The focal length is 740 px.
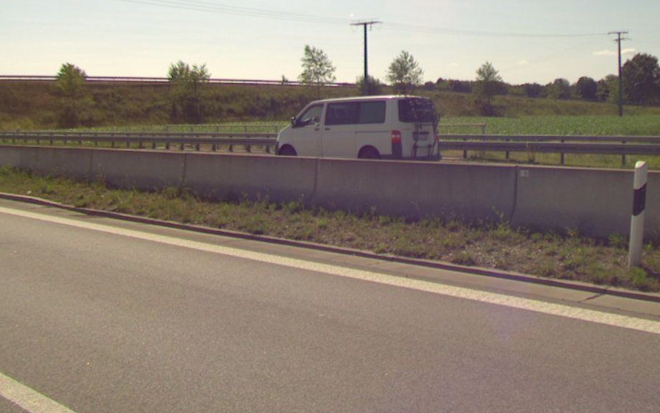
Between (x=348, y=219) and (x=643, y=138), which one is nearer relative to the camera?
(x=348, y=219)

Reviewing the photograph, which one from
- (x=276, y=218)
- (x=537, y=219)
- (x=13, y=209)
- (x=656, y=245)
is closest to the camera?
(x=656, y=245)

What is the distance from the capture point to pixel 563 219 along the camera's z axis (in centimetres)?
832

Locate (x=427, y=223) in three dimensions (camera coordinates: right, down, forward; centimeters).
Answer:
(125, 21, 939)

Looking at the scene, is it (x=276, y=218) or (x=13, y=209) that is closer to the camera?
(x=276, y=218)

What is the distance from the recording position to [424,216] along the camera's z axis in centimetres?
958

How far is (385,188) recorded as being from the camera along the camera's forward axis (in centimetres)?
1025

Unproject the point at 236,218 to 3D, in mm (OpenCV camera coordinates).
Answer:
(-1378, 156, 11249)

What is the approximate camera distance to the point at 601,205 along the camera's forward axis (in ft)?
26.5

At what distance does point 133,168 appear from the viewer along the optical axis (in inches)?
589

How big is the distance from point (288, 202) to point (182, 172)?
3107 mm

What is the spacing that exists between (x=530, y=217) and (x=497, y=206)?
0.50m

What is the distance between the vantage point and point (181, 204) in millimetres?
12871

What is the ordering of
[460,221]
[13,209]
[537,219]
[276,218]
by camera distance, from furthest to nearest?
[13,209] > [276,218] > [460,221] > [537,219]

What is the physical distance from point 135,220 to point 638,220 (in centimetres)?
799

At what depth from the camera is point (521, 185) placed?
8744 mm

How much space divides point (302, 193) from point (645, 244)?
5.42m

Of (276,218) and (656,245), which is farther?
(276,218)

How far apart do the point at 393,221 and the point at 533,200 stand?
6.32 feet

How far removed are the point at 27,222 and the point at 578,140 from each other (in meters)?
16.0

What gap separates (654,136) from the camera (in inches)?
804

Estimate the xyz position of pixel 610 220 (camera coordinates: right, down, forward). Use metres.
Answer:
(3.07, 0.15, 7.99)

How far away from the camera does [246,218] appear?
11.2 meters
